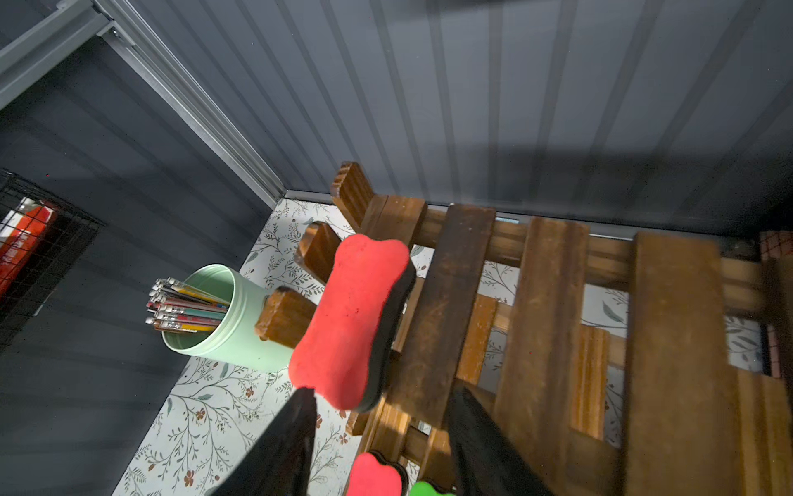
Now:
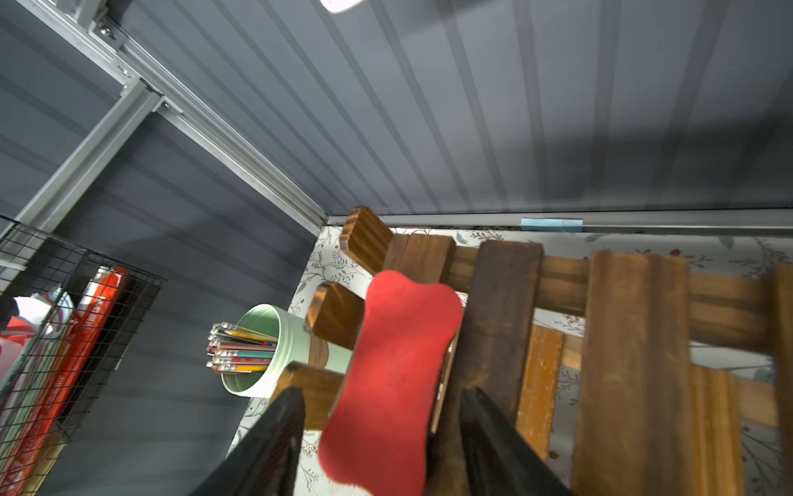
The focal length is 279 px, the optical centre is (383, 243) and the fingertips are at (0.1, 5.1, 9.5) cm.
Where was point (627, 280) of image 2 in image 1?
[551, 238]
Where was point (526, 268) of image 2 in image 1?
[483, 226]
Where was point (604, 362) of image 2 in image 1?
[530, 291]
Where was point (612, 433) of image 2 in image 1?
[531, 335]
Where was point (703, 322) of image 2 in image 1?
[593, 268]
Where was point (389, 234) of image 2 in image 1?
[370, 192]
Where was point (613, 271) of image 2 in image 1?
[543, 231]
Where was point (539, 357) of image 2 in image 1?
[477, 318]
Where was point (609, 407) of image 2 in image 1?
[531, 319]
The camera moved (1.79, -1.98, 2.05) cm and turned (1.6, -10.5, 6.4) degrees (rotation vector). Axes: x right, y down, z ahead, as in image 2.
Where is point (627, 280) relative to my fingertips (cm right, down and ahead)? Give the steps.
In image 1: (551, 238)
Lens distortion: small
Without the rotation = (551, 238) rotated by (-1.6, 10.5, -6.4) degrees = (628, 221)
Shift in y = 221 − 280 = -59 px
Pixels from centre = 221 − 243 = -22 px
Depth = (focal length × move down − pixels from centre × move ahead) ÷ shift = (279 × (-1.98) − (-22) × 2.05) ÷ (-59) = (-552.42 − (-45.1)) ÷ (-59) = -507.32 ÷ (-59) = 8.6 cm
Right of the camera = (x − centre x) × depth ÷ focal length = (627 − 383) × 8.6 ÷ 279 = 7.5 cm
Down from the camera = (y − centre y) × depth ÷ focal length = (280 − 243) × 8.6 ÷ 279 = 1.1 cm
Offset = (right, down, depth) − fingertips = (7.5, 1.1, 8.6) − (0.1, 5.1, 9.5) = (7.4, -4.0, -0.9) cm
Would closing now pinch that exact spot? no
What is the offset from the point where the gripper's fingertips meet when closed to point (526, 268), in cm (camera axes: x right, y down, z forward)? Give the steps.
In image 1: (483, 226)
Lens distortion: small
Without the rotation = (483, 226) rotated by (-1.6, 10.5, -6.4) degrees = (543, 218)
Shift in y = 218 − 268 = -50 px
Pixels from centre = 218 − 243 = -25 px
Depth = (focal length × move down − pixels from centre × move ahead) ÷ shift = (279 × (-1.98) − (-25) × 2.05) ÷ (-50) = (-552.42 − (-51.25)) ÷ (-50) = -501.17 ÷ (-50) = 10.0 cm
Right of the camera = (x − centre x) × depth ÷ focal length = (526 − 383) × 10.0 ÷ 279 = 5.1 cm
Down from the camera = (y − centre y) × depth ÷ focal length = (268 − 243) × 10.0 ÷ 279 = 0.9 cm
Offset = (right, down, depth) − fingertips = (5.1, 0.9, 10.0) − (0.1, 5.1, 9.5) = (5.0, -4.2, 0.5) cm
Would closing now pinch that exact spot? no
